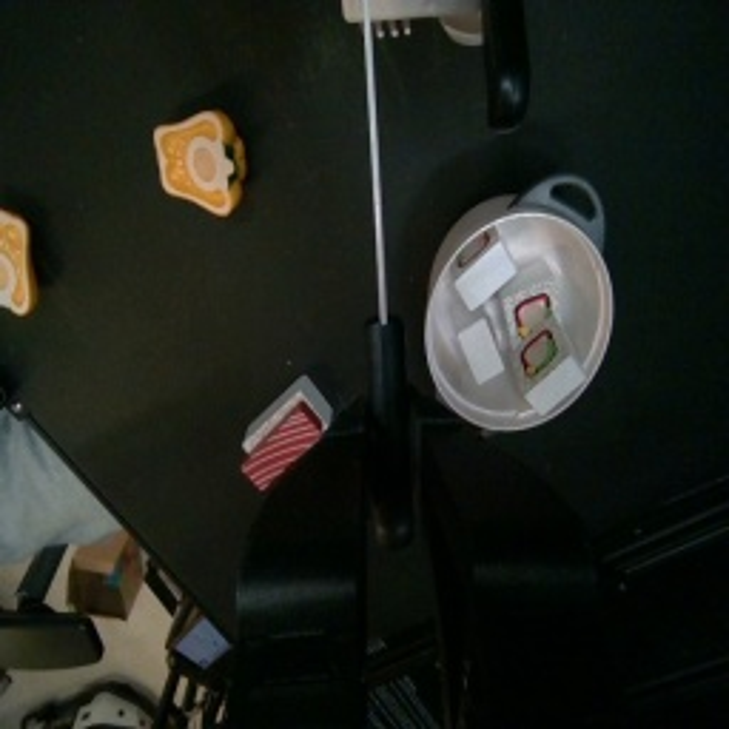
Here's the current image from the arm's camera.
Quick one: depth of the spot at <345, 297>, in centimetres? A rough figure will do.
34

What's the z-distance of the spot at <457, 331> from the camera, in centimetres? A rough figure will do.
31

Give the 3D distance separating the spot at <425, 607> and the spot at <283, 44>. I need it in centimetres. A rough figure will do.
41

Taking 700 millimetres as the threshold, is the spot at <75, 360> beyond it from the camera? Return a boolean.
false

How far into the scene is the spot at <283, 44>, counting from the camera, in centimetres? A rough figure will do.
28

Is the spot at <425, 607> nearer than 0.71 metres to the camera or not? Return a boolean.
true

